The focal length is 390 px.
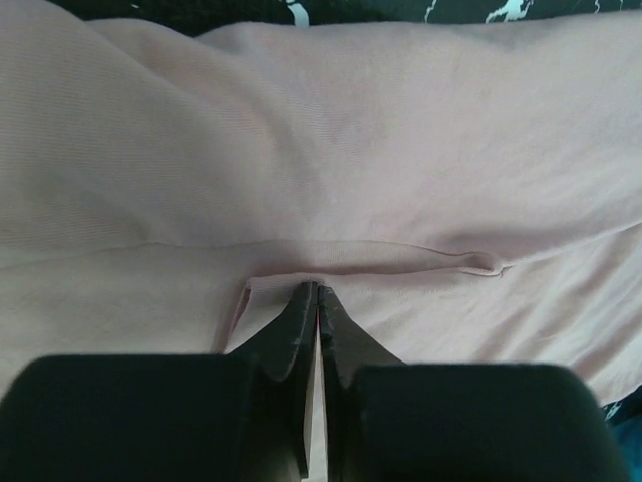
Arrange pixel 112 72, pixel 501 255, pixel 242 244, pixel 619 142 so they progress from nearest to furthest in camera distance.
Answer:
pixel 112 72
pixel 242 244
pixel 501 255
pixel 619 142

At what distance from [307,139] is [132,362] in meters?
0.094

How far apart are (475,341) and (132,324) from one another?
189 mm

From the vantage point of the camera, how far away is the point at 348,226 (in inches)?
5.86

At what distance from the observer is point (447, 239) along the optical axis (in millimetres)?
184

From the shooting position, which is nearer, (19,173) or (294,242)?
(19,173)

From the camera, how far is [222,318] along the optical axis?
0.465 ft

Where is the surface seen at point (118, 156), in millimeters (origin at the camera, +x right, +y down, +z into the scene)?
(-50, -22, 95)

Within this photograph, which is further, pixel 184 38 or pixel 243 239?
pixel 243 239

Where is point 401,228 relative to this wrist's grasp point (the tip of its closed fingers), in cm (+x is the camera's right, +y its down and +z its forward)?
(3.6, -2.6, 1.9)

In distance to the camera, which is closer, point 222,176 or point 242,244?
point 222,176

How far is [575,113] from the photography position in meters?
0.190

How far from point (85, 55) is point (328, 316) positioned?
8.5 centimetres

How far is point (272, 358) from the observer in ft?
0.260

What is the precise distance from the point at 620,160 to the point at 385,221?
0.535 ft

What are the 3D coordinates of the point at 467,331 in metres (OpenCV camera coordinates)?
(0.084, 0.050, 0.224)

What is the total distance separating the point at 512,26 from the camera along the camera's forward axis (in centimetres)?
15.1

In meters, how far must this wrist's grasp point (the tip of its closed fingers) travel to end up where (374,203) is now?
0.041

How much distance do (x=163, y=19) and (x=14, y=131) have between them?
0.046m

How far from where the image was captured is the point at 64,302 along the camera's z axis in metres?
0.113

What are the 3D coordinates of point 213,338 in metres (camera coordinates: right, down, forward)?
(-0.040, 0.035, 0.144)

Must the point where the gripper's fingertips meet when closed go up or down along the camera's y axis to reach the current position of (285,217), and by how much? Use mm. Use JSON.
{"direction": "up", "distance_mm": 28}

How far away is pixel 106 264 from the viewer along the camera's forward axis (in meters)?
0.114

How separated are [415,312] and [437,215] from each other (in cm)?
5.0

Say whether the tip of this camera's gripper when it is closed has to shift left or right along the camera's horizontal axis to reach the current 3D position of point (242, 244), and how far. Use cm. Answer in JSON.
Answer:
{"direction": "left", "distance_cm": 2.5}

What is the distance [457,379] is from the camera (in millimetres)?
34

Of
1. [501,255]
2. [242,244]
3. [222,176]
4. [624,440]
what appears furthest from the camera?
[624,440]
